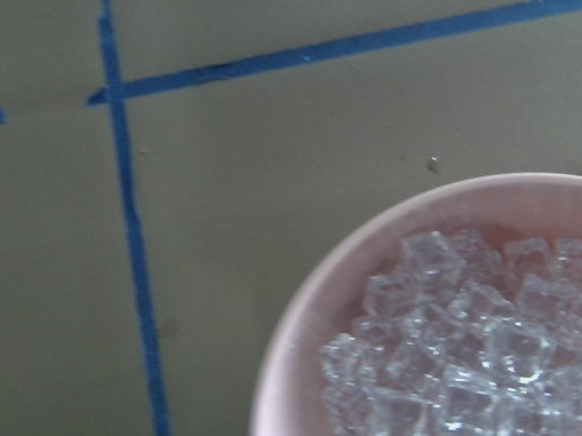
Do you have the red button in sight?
no
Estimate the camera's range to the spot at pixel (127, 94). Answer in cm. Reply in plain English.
31.2 cm, roughly.
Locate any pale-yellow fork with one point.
I can't tell, because I don't see any pale-yellow fork.
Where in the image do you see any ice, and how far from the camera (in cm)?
(492, 358), 23.3 cm
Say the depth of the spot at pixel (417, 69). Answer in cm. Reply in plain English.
28.5 cm or so.
